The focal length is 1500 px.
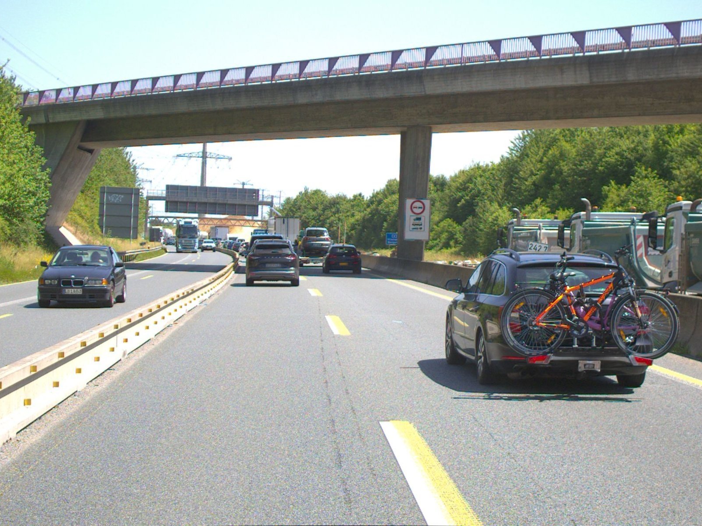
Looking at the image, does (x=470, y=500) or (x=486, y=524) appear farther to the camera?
(x=470, y=500)

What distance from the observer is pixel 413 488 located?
9.22 m

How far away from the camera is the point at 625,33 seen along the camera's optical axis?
58820mm

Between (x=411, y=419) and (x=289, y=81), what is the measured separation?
2548 inches

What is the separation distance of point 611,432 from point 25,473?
4.90 m

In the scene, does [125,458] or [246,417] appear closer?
[125,458]

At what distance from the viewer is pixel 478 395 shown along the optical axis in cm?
1493

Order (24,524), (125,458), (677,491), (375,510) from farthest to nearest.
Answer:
(125,458) → (677,491) → (375,510) → (24,524)

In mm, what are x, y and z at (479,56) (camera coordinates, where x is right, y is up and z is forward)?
(5602, 8976, 65766)

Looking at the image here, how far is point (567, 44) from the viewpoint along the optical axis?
6143 cm

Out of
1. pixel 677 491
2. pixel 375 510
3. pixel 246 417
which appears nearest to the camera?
pixel 375 510

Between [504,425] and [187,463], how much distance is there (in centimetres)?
335

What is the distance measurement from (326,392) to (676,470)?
549cm

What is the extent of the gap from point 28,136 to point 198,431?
6982 cm

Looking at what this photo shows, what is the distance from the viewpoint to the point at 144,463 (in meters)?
10.1

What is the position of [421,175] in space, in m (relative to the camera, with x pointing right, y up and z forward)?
(3.54, 4.35, 75.49)

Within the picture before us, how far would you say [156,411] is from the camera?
13.4 metres

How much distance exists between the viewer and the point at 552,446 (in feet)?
37.3

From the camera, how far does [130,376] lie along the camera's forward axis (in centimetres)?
1655

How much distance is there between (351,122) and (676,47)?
82.0 feet

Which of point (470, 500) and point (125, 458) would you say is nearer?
point (470, 500)

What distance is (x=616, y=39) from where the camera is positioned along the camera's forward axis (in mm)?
59369

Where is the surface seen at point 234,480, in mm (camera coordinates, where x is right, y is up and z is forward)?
(-745, -1379, 9574)
